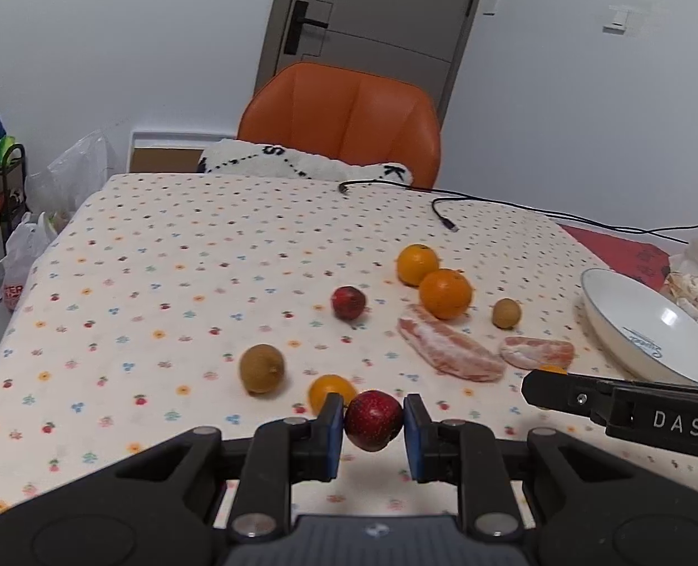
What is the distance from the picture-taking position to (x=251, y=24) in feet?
4.596

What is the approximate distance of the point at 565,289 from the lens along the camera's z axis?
45.0cm

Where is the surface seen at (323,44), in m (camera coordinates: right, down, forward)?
(-0.119, -1.001, 1.526)

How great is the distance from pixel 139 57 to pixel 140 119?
267mm

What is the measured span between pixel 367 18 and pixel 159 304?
1693 mm

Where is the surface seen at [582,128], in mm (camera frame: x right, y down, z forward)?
(738, -512, 1117)

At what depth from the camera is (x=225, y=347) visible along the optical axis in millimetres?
253

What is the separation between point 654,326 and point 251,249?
465 millimetres

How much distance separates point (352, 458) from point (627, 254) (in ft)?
2.431

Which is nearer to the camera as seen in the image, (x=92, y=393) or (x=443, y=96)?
(x=92, y=393)

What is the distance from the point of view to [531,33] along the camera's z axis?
1.274m

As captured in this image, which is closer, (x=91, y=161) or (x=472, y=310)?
(x=472, y=310)

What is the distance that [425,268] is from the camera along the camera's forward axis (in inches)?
14.14

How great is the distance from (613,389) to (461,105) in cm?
185.0

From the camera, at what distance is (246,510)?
63 millimetres

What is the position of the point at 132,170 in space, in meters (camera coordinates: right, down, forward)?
(-0.884, -0.463, 1.477)

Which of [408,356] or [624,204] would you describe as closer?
[408,356]

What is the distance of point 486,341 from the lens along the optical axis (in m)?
0.320

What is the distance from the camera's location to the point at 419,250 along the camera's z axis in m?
0.364

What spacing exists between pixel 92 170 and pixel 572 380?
62.89 inches

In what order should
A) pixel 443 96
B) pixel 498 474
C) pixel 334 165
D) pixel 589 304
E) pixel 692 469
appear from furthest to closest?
1. pixel 443 96
2. pixel 334 165
3. pixel 589 304
4. pixel 692 469
5. pixel 498 474

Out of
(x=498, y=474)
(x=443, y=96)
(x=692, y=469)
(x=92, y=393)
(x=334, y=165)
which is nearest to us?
(x=498, y=474)

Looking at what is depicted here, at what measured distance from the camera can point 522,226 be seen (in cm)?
61.1
